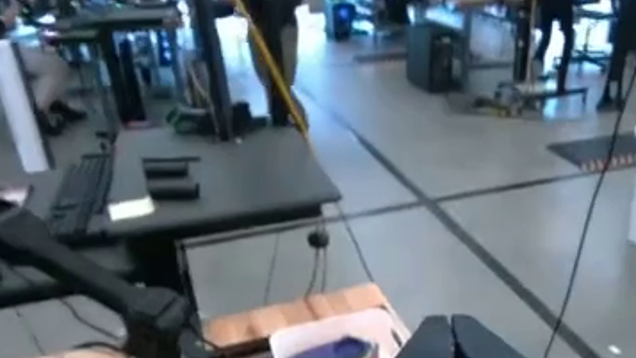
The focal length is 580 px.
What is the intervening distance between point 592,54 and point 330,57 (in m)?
2.77

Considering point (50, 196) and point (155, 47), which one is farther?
point (155, 47)

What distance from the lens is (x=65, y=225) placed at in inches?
48.22

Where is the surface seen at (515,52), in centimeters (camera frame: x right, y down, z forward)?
(176.2, -112.1, 506.4)

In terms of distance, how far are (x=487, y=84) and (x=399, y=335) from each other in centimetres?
476.0

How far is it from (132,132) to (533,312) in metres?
1.77

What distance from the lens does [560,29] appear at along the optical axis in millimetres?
5107

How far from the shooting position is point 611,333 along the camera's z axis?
2.23 meters

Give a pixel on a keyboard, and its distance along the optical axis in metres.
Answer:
[75, 196], 1.338 metres

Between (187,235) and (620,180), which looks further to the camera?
(620,180)

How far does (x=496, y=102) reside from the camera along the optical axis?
4915mm

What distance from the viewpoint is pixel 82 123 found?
14.574 ft

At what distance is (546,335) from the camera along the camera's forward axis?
2.25 m

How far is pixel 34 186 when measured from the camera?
4.717 feet

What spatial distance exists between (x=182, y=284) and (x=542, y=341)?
1635mm

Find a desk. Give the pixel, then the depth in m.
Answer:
(220, 182), 1.284 m

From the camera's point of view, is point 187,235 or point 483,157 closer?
point 187,235

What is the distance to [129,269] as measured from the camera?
113.3cm

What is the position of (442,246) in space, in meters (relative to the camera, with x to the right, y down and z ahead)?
(0.654, 0.352, 2.945)
